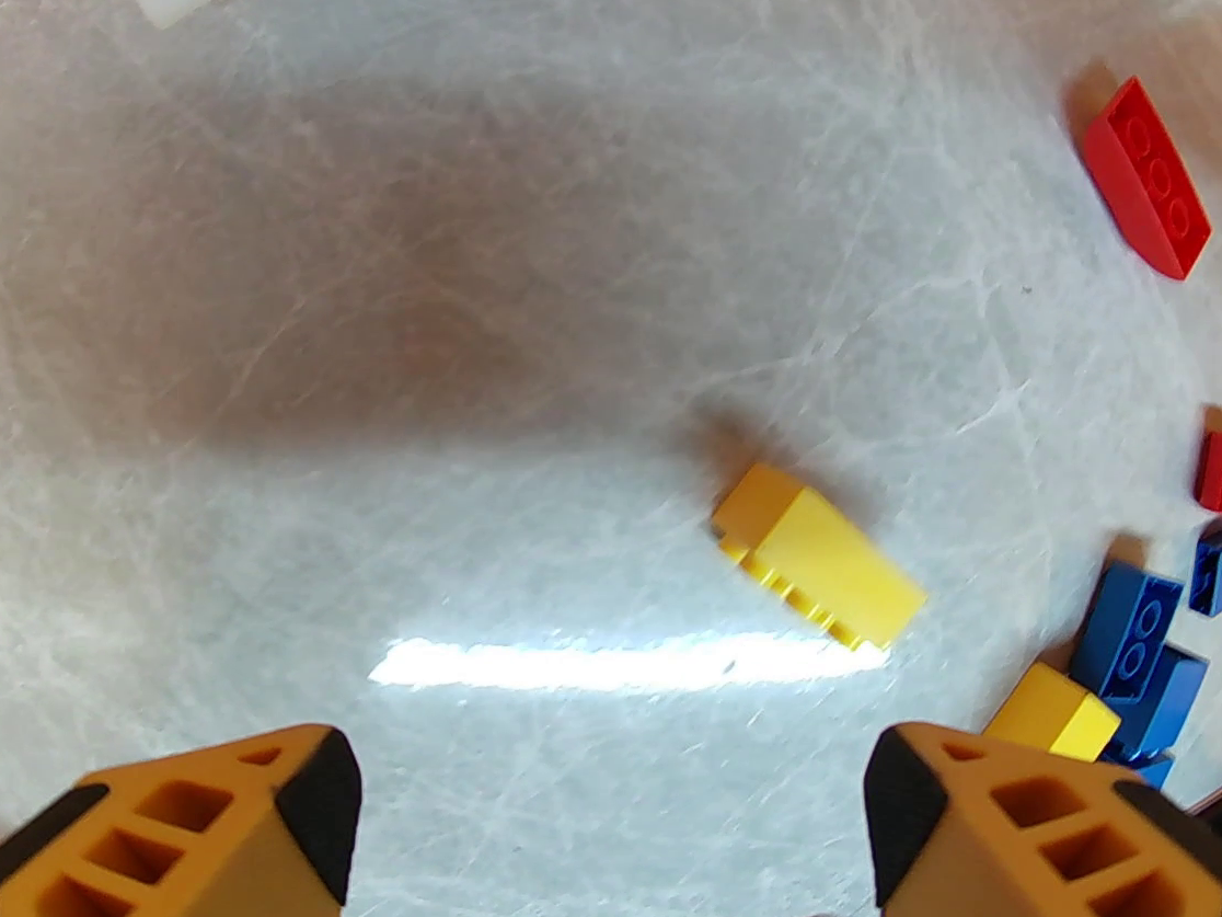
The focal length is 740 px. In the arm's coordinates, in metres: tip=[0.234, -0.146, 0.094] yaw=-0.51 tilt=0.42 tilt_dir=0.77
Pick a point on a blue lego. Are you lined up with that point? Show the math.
Blue lego: at (1126, 629)
Where the gripper would land: (510, 552)
Offset right in the picture ≈ 0.199 m
Offset up in the picture ≈ -0.041 m
Picture right, in the arm's axes = (cos(yaw), sin(yaw)) = (cos(-0.51), sin(-0.51)) = (0.873, -0.488)
Picture up, in the arm's axes = (-sin(yaw), cos(yaw)) = (0.488, 0.873)
Move = offset right * picture right + offset up * picture up = 0.199 * (0.873, -0.488) + (-0.041) * (0.488, 0.873) = (0.154, -0.133) m
New position = tip + move = (0.234, -0.146) + (0.154, -0.133) = (0.388, -0.279) m
Distance to move = sqrt(0.154^2 + (-0.133)^2) = 0.203 m
Lined up (within 0.02 m)? 0.203 >= 0.02, so no
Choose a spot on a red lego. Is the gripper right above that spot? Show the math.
Red lego: at (1140, 176)
Where the gripper would land: (510, 552)
Offset right in the picture ≈ 0.196 m
Offset up in the picture ≈ 0.110 m
Picture right, in the arm's axes = (cos(yaw), sin(yaw)) = (cos(-0.51), sin(-0.51)) = (0.873, -0.488)
Picture up, in the arm's axes = (-sin(yaw), cos(yaw)) = (0.488, 0.873)
Move = offset right * picture right + offset up * picture up = 0.196 * (0.873, -0.488) + 0.110 * (0.488, 0.873) = (0.225, 0.000) m
New position = tip + move = (0.234, -0.146) + (0.225, 0.000) = (0.459, -0.146) m
Distance to move = sqrt(0.225^2 + 0.000^2) = 0.225 m
Lined up (within 0.02 m)? 0.225 >= 0.02, so no
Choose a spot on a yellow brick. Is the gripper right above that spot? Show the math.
Yellow brick: at (1052, 714)
Where the gripper would land: (510, 552)
Offset right in the picture ≈ 0.168 m
Offset up in the picture ≈ -0.065 m
Picture right, in the arm's axes = (cos(yaw), sin(yaw)) = (cos(-0.51), sin(-0.51)) = (0.873, -0.488)
Picture up, in the arm's axes = (-sin(yaw), cos(yaw)) = (0.488, 0.873)
Move = offset right * picture right + offset up * picture up = 0.168 * (0.873, -0.488) + (-0.065) * (0.488, 0.873) = (0.115, -0.139) m
New position = tip + move = (0.234, -0.146) + (0.115, -0.139) = (0.349, -0.285) m
Distance to move = sqrt(0.115^2 + (-0.139)^2) = 0.180 m
Lined up (within 0.02 m)? 0.180 >= 0.02, so no
